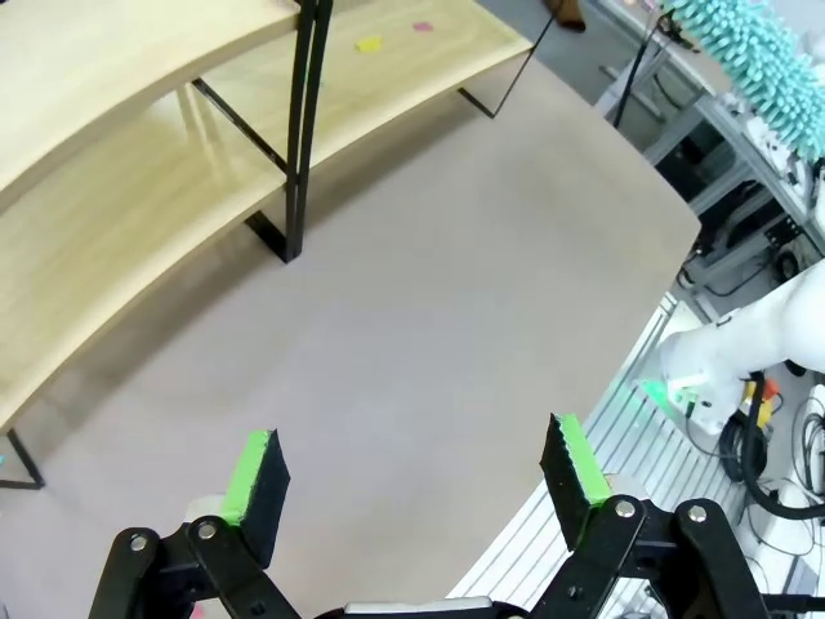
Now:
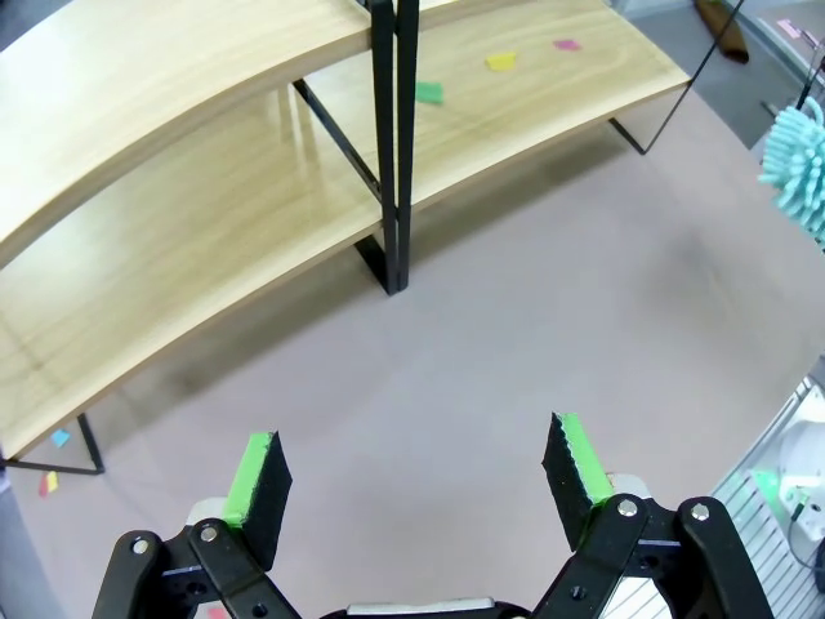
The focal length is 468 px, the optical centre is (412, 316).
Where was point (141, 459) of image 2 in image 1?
[78, 463]
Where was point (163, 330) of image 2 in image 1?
[100, 309]
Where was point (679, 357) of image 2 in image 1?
[551, 283]
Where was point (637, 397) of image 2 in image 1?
[520, 321]
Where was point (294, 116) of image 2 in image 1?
[193, 107]
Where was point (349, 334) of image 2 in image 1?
[256, 303]
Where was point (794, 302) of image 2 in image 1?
[647, 227]
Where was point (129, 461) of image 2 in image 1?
[67, 468]
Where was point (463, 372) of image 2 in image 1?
[364, 320]
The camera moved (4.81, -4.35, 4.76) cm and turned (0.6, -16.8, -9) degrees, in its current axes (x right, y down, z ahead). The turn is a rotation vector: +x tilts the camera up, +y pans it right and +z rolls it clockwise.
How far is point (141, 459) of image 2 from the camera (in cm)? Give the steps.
Same point in image 1: (78, 463)
Lens distortion: too large to triangulate
Estimated depth: about 44.1 cm
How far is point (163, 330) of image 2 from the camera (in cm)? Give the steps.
Same point in image 1: (100, 309)
Lens distortion: too large to triangulate
Estimated depth: about 32.0 cm
